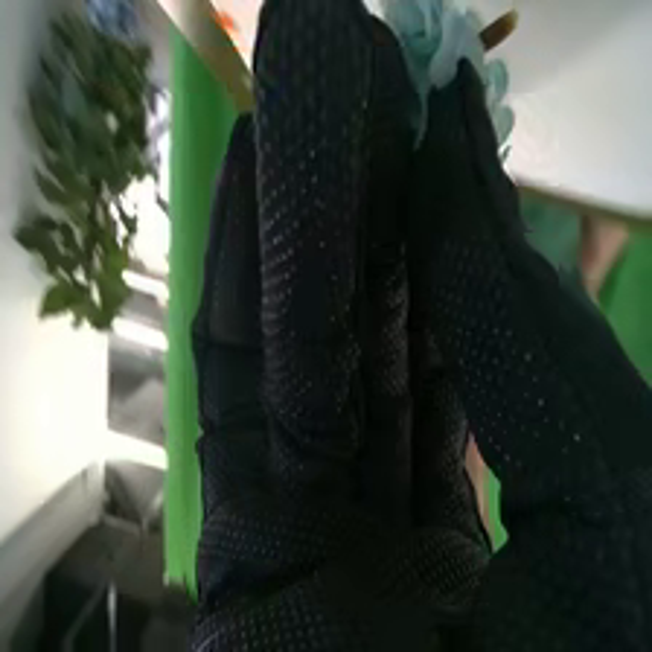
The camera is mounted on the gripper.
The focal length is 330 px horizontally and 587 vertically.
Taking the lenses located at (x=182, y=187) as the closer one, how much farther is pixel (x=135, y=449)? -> This photo doesn't show any lenses.
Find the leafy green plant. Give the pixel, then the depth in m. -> (x=80, y=176), 2.48 metres
